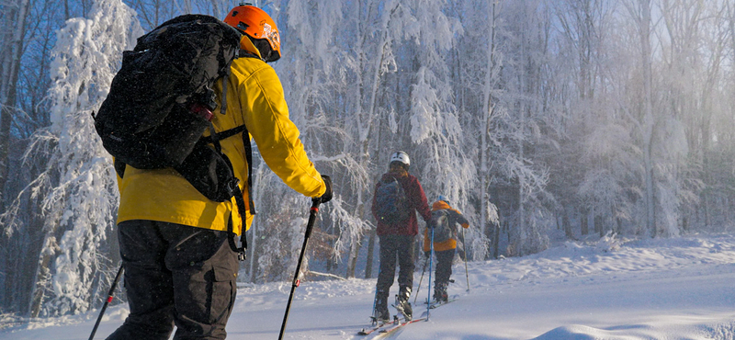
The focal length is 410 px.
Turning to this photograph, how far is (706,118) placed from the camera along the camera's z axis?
84.6 ft

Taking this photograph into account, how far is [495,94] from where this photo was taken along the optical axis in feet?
56.6

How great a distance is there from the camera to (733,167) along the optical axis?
23641mm

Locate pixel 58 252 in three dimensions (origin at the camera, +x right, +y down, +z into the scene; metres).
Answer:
(-7.10, 1.89, 9.45)

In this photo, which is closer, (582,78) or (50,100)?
(50,100)

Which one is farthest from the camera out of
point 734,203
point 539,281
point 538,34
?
point 734,203

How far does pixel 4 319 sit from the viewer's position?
36.5ft

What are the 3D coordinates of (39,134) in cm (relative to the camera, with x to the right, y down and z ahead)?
(-778, -84, 974)

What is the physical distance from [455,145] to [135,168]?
46.0 feet

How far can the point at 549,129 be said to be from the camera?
21.5 metres

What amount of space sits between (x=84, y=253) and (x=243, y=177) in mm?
10040

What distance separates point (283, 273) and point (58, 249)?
19.8 feet

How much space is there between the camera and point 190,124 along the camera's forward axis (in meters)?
1.45

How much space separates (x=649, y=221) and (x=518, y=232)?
17.9ft

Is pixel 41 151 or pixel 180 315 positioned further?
pixel 41 151

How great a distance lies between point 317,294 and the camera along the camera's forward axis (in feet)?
25.7

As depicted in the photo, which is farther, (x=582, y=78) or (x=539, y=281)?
(x=582, y=78)

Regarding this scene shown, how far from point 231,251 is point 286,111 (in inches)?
23.1

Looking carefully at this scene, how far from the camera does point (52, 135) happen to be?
9.31 metres

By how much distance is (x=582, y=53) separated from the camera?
22.1 meters

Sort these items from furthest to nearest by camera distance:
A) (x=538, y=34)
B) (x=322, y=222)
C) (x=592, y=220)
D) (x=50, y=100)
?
(x=592, y=220)
(x=538, y=34)
(x=322, y=222)
(x=50, y=100)

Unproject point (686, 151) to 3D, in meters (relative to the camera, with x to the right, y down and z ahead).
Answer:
(15.38, -0.91, 19.83)

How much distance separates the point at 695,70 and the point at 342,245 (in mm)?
21085
